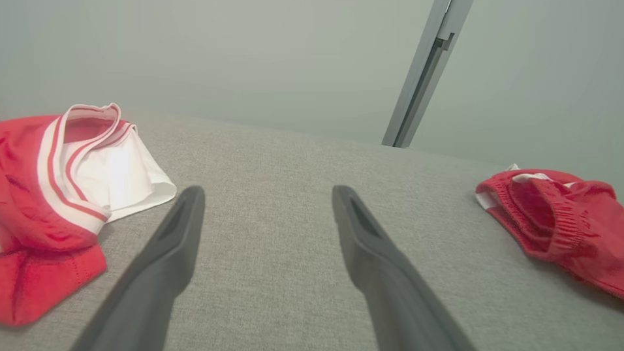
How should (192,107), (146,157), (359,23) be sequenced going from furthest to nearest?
1. (192,107)
2. (359,23)
3. (146,157)

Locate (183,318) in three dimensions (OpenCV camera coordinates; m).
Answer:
(-0.072, 0.081, 0.180)

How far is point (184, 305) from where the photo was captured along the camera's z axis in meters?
0.186

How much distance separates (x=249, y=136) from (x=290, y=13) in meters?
0.330

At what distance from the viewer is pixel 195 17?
0.579 metres

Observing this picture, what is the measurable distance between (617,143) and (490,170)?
0.593 m

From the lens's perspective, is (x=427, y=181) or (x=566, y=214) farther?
(x=427, y=181)

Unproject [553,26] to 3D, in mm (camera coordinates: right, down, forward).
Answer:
(467, -289, 647)

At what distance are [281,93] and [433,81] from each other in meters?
0.320

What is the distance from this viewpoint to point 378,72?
2.208ft

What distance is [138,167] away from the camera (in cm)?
26.1

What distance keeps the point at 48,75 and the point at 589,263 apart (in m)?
0.887

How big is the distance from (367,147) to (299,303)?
276 mm

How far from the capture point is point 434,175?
0.397 meters

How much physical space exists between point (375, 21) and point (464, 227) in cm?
45.8

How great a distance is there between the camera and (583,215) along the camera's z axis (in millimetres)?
281

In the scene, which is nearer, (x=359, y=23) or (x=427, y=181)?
(x=427, y=181)

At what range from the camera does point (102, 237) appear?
210 millimetres

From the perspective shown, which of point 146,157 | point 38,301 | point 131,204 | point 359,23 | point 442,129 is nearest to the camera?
point 38,301

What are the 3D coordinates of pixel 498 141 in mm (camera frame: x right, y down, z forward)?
(424, -78, 787)

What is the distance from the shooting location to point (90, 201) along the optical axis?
0.213 meters

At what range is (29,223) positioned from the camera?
16.6 cm

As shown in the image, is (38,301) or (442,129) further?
(442,129)
